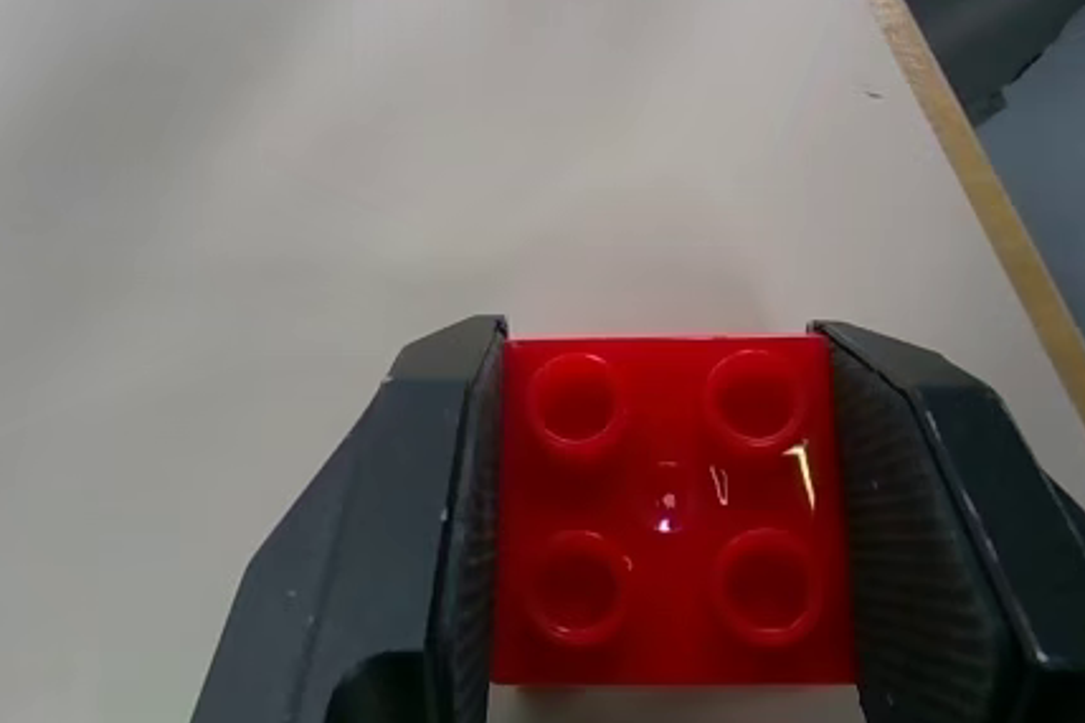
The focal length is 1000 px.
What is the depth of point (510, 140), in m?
0.125
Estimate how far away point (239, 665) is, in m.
0.061
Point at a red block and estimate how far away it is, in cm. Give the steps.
Pixel: (673, 513)
Opposite edges: (673, 338), (673, 683)
Span in pixels = 683 − 338 = 345 px
Physical span ≈ 3.1 cm
Distance = focal length × physical span / span in pixels = 1000 × 3.1 / 345 = 9.0 cm
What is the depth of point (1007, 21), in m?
0.299
